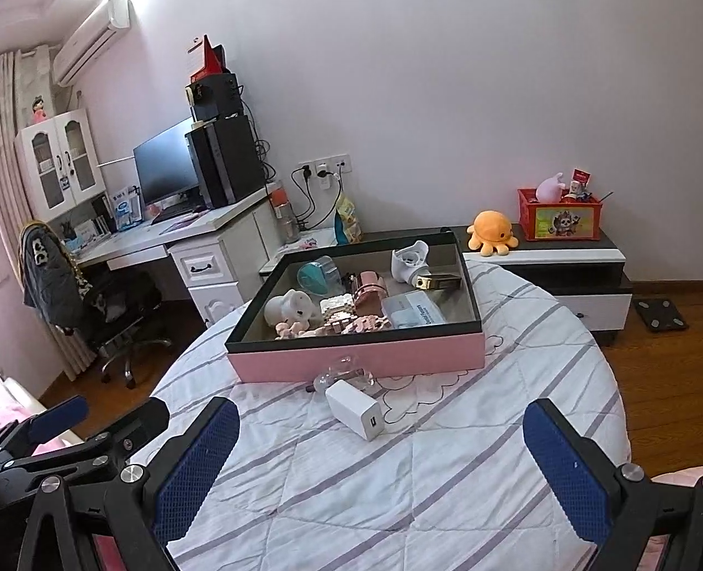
**Question:** Depth order question: does pixel <367, 105> come after pixel <518, 303> going away from the camera?
**Answer:** yes

**Question:** How far is it from pixel <518, 303> over to pixel <367, 105> in cm?
**Answer:** 122.0 cm

**Question:** Which of the two, pixel <178, 154> or pixel <282, 346>, is further from the camera?
**Answer:** pixel <178, 154>

**Question:** distance from camera to pixel <559, 251> in cm?
**Answer:** 108.2 cm

**Question:** Could you tell me how far apart pixel <282, 346> and pixel <178, 154> really are in cm?
**Answer:** 156.2 cm

**Question:** What's the depth of pixel <602, 146> in this frame in cm?
**Answer:** 108.0 cm

**Question:** Looking at this photo, what's the depth of pixel <397, 106> in cm?
**Answer:** 128.1 cm

